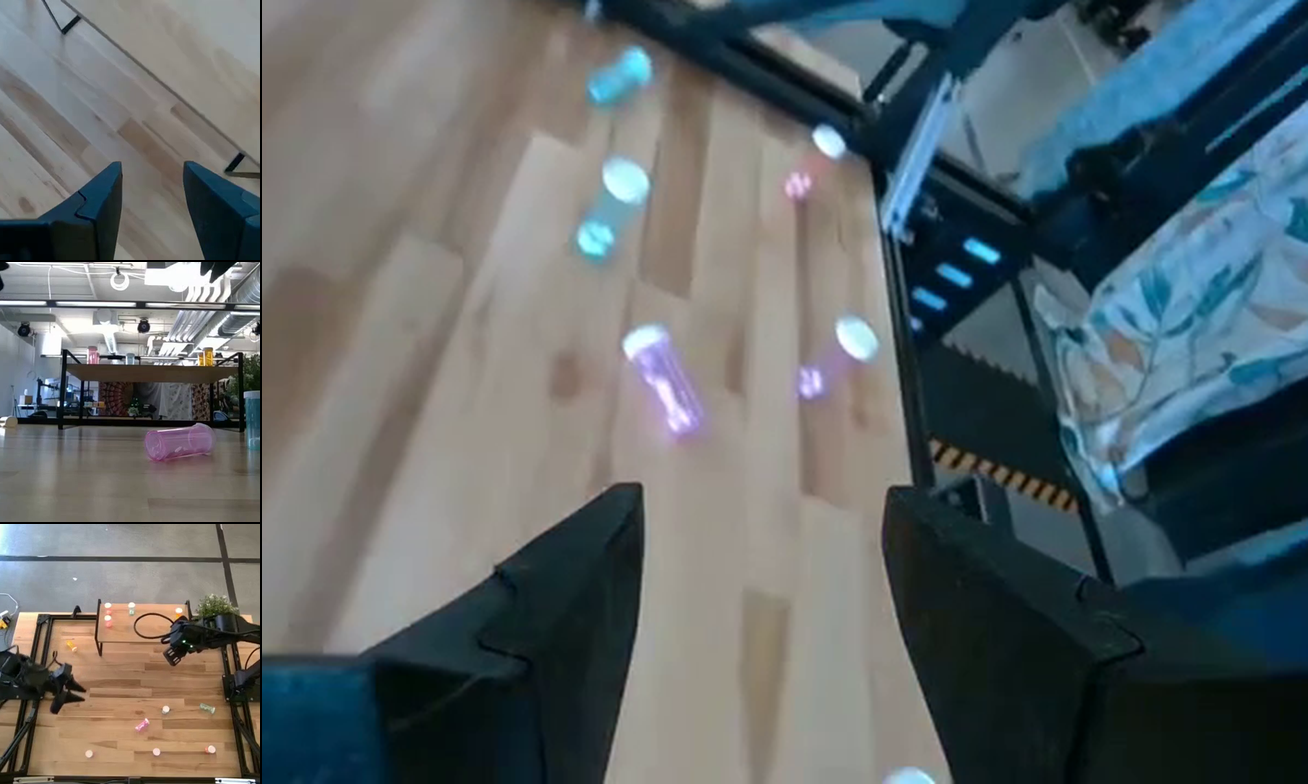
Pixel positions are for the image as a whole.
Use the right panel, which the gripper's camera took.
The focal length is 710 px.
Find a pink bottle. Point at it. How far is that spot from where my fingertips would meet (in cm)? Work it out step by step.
Where the fingertips would meet: pixel (777, 521), depth ≈ 11.0 cm
Pink bottle: pixel (666, 385), depth ≈ 43.0 cm
Ahead = object depth − fingertip depth = 43.0 − 11.0 = 32.0 cm
Right of the fingertips ≈ -3.7 cm
Down from the fingertips ≈ -2.6 cm
Distance = √(ahead² + right² + down²) = √(32.0² + (-3.7)² + (-2.6)²) = 32.3 cm
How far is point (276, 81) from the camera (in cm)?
40.7
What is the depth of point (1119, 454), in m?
2.439
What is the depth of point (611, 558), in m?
0.079
